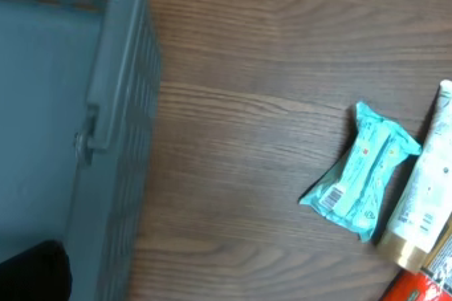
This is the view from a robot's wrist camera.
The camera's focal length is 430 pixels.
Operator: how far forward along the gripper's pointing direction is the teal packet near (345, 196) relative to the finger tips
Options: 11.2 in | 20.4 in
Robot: 11.2 in
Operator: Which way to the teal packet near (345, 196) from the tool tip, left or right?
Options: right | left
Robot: right
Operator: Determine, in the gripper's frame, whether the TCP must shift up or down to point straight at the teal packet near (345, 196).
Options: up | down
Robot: down
